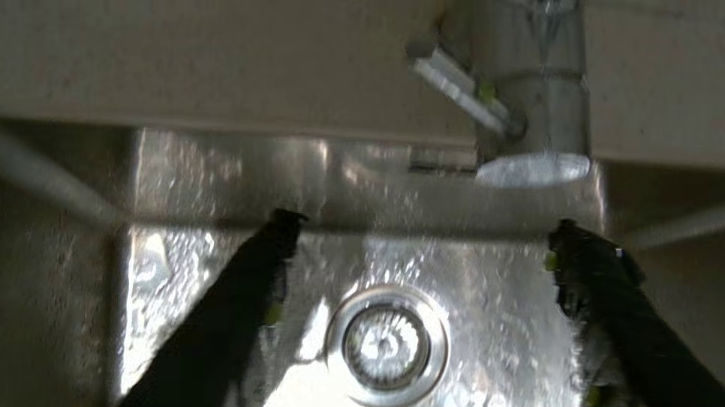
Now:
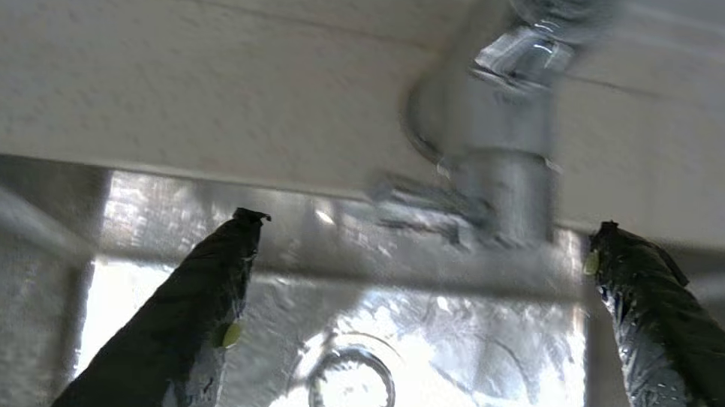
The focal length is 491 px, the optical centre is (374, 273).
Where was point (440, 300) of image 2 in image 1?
[466, 247]
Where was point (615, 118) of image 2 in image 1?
[641, 41]
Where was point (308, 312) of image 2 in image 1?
[338, 267]
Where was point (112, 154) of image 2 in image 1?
[148, 112]
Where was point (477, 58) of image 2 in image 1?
out of view
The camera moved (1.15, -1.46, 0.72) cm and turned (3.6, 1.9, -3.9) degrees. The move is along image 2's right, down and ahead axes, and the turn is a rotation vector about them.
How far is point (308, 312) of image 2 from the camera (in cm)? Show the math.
Match in image 1: (338, 267)
Lens distortion: small
With the camera's turn undone = (338, 267) rotated by (-3.6, -1.9, 3.9) degrees = (321, 295)
Parallax in y = 295 - 312 = -17 px
Pixels from centre = 295 - 273 = 22 px
Depth = (focal length · move down - pixels from centre · move ahead) / parallax = (491 · (-1.46) - 22 · 0.72) / (-17) = (-716.86 - 15.84) / (-17) = -732.7 / (-17) = 43.1 cm
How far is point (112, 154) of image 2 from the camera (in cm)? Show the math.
Match in image 1: (148, 112)
Lens distortion: small
With the camera's turn undone = (148, 112) rotated by (-3.6, -1.9, 3.9) degrees = (143, 128)
Parallax in x = 143 - 112 = 31 px
Pixels from centre = 143 - 374 = -231 px
Depth = (focal length · move right - pixels from centre · move ahead) / parallax = (491 · 1.15 - (-231) · 0.72) / 31 = (564.65 - (-166.32)) / 31 = 730.97 / 31 = 23.6 cm
